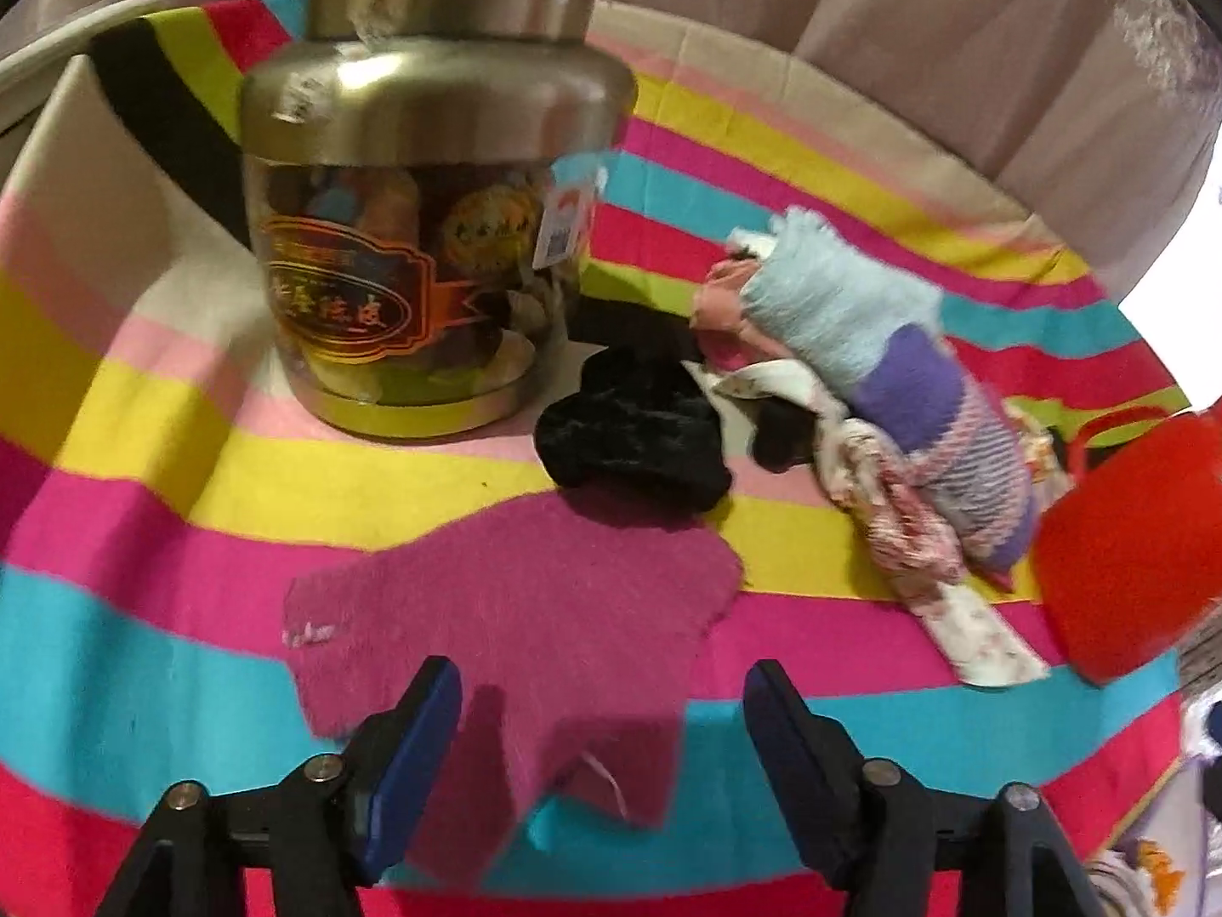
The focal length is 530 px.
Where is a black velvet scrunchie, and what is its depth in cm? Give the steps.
Location: (633, 441)
Edges: (548, 407), (724, 446)
Size in the image = √((724 - 548)² + (446 - 407)²) = 180 px
Physical size ≈ 5.8 cm
Distance from the camera = focal length · physical size / size in the image = 530 · 5.8 / 180 = 17.1 cm
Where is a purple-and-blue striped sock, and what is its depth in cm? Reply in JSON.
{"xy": [915, 388], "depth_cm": 19.6}
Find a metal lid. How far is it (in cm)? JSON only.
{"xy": [436, 101], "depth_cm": 9.1}
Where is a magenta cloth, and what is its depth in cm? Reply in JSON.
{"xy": [516, 609], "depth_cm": 15.4}
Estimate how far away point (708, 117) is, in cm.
33.9
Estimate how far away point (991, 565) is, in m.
0.213
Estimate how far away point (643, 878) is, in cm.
12.9
